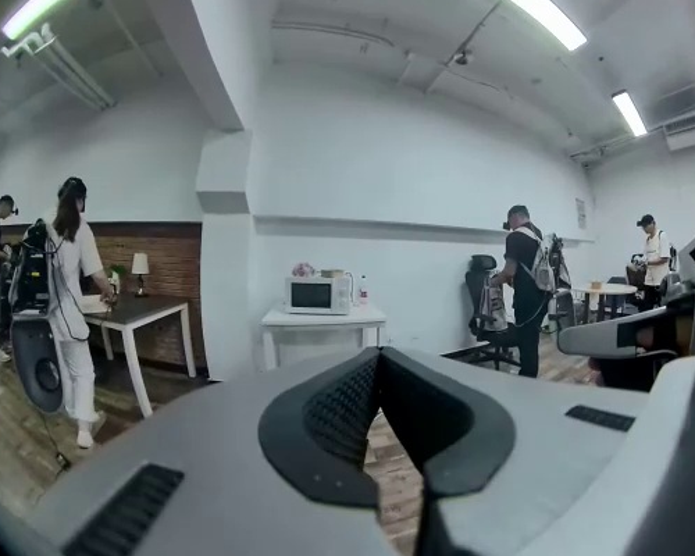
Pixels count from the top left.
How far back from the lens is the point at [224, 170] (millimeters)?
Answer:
about 1411 millimeters
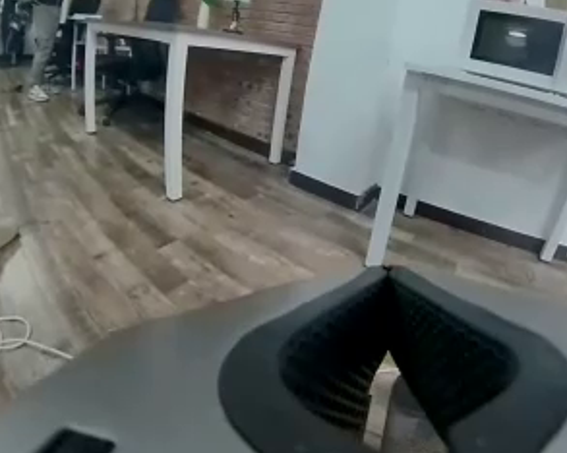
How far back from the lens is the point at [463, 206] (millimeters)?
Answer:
about 1298 millimeters
